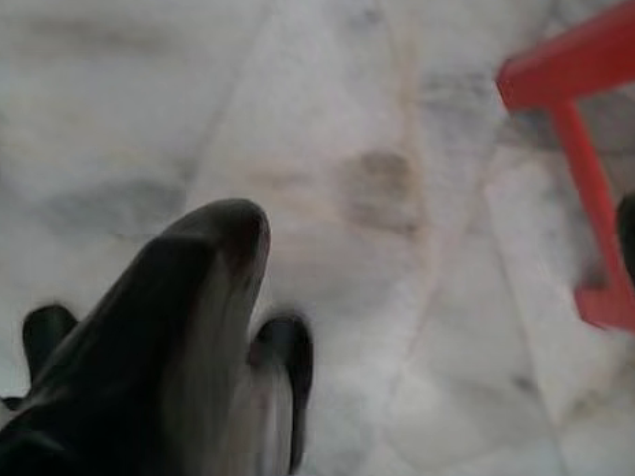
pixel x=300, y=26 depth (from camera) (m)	0.638
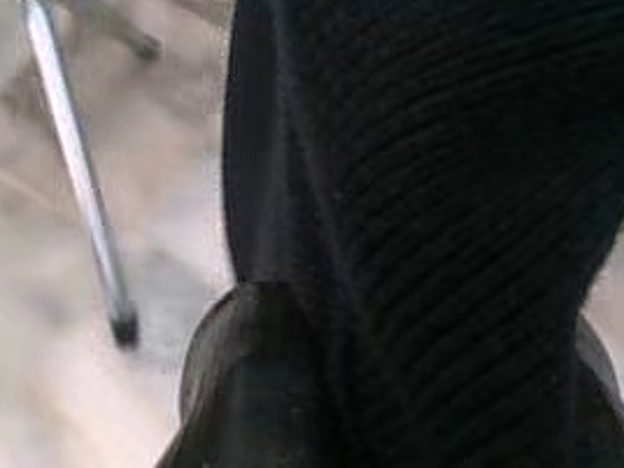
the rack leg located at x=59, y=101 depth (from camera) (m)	0.891
